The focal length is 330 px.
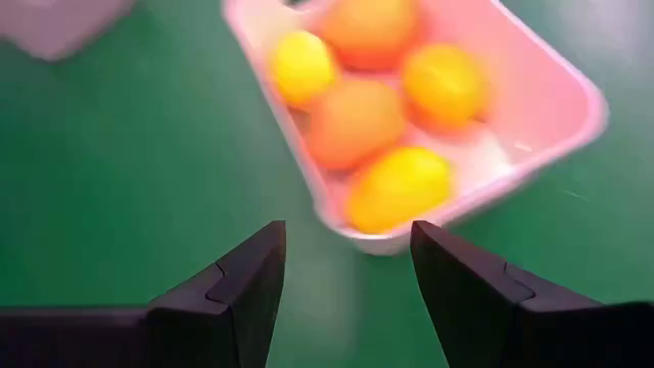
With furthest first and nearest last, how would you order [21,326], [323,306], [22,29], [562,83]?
1. [22,29]
2. [323,306]
3. [562,83]
4. [21,326]

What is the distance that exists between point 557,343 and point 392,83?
0.231m

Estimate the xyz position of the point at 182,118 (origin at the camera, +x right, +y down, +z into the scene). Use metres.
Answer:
(-0.126, -0.058, 0.288)

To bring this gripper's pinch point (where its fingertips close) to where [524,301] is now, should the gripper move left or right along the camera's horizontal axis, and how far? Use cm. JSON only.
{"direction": "right", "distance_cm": 2.6}

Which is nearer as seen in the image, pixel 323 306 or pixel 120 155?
pixel 323 306

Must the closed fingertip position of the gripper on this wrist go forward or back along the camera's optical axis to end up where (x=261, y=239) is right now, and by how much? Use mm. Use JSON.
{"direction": "back", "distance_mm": 20}

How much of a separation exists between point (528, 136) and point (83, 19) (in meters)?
0.419

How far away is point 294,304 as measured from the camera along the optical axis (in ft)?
0.700

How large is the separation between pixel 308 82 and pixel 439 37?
103mm

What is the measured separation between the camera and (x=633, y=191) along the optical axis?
0.687 ft

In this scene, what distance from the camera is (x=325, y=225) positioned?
0.231 metres

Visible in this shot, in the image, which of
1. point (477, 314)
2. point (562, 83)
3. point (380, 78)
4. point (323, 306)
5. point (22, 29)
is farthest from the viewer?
point (22, 29)

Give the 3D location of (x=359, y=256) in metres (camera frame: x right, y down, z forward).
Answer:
(0.022, 0.047, 0.219)

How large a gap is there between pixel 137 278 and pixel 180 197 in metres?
0.065

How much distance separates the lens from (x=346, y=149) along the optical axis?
19.5cm

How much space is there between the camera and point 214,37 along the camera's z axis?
1.056 feet

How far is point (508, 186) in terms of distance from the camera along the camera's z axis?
0.177 m

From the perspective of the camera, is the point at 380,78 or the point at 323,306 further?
the point at 380,78

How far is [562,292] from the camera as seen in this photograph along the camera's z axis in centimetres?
6.3

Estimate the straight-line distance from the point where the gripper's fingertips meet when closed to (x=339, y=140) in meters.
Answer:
0.094

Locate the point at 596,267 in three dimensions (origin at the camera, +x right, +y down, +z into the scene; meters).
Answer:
(0.161, 0.049, 0.196)

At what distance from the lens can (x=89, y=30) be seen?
344mm

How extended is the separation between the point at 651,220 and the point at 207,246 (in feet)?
0.945

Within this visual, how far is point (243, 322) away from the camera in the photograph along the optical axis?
0.066m

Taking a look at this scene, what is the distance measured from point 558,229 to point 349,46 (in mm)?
185

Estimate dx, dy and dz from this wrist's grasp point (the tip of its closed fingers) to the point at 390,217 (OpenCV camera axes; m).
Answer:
(0.025, -0.001, 0.073)

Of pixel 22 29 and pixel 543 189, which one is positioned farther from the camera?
pixel 22 29
